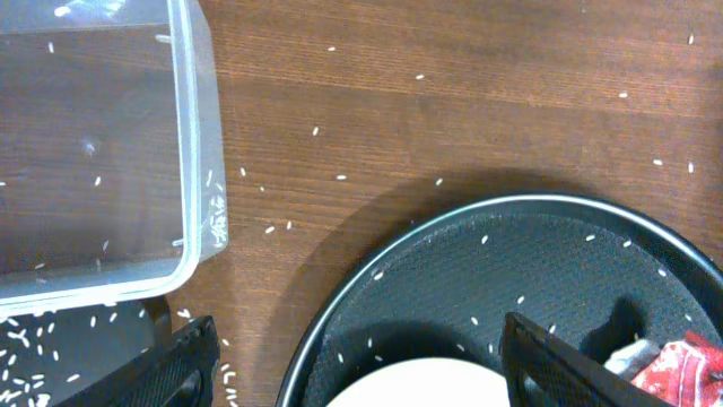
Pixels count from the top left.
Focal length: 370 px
Q: If I'm looking through this camera, how far away is the spot at pixel (242, 222)?
A: about 25 centimeters
Q: Which is nearer in depth, the spot at pixel (69, 159) or the spot at pixel (696, 74)?
A: the spot at pixel (69, 159)
Q: What's the range from the camera to the spot at pixel (489, 84)?
A: about 28 centimeters
Q: Can you estimate how far the spot at pixel (137, 79) is from the spot at pixel (696, 74)?
A: about 43 centimeters
Q: The spot at pixel (374, 343) is how far from the camera?
A: about 25 centimeters
Q: How far off is the spot at pixel (386, 366) from whoever took this picture?
A: about 24 centimeters
Q: Find the depth of the spot at pixel (137, 79).
A: about 25 centimeters
